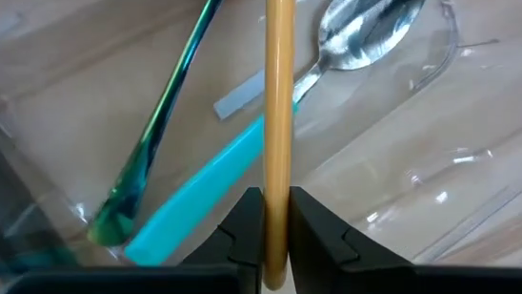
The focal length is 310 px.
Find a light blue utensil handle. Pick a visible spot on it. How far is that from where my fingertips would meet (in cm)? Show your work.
Where the fingertips would meet: pixel (275, 200), depth ≈ 11.0 cm
Light blue utensil handle: pixel (181, 214), depth ≈ 15.2 cm
Ahead = object depth - fingertip depth = 15.2 - 11.0 = 4.2 cm
Right of the fingertips ≈ -4.2 cm
Down from the fingertips ≈ 1.5 cm
Straight-line distance = √(ahead² + right² + down²) = √(4.2² + (-4.2)² + 1.5²) = 6.1 cm
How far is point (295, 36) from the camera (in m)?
0.154
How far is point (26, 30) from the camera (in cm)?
13.6
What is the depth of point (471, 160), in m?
0.190
